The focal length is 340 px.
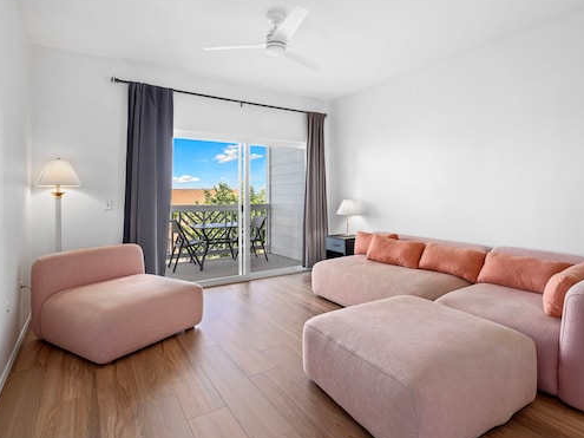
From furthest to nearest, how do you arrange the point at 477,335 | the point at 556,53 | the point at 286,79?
the point at 286,79 > the point at 556,53 > the point at 477,335

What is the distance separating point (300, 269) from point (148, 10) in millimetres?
3847

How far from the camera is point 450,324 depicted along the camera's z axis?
1.95m

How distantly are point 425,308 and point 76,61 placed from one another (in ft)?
13.8

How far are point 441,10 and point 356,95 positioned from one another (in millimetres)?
2375

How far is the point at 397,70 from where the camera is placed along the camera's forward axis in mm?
4085

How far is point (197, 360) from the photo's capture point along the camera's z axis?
265 centimetres

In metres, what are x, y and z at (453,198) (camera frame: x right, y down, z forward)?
(1.83, -0.23, 3.67)

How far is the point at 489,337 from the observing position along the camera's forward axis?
1.79 meters

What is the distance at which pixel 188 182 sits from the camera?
4.67 metres

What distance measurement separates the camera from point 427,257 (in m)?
3.44

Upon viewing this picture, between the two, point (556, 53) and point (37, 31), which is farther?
point (37, 31)

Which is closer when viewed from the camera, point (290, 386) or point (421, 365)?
point (421, 365)

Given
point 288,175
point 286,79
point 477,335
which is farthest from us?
point 288,175

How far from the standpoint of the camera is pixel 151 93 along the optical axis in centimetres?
412

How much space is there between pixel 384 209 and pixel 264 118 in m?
2.17

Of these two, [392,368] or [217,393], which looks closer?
[392,368]

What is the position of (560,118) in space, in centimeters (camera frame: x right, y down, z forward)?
(231, -86, 269)

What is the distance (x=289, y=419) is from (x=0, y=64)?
9.18 ft

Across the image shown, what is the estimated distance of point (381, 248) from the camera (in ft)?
12.8

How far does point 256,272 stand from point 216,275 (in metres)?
0.58

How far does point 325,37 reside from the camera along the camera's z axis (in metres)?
3.24

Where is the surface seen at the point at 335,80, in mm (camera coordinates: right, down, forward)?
(609, -1877, 4525)
